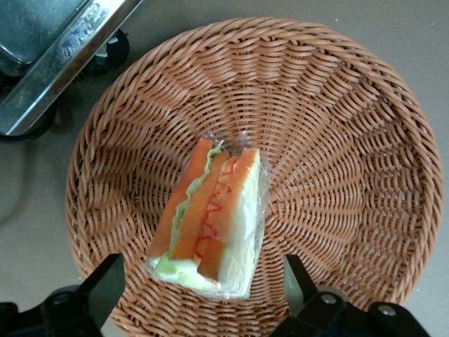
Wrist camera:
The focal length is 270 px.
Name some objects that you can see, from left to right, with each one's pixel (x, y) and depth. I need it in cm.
wrapped sandwich: [207, 241], 14.0 cm
brown wicker basket: [356, 188], 25.0 cm

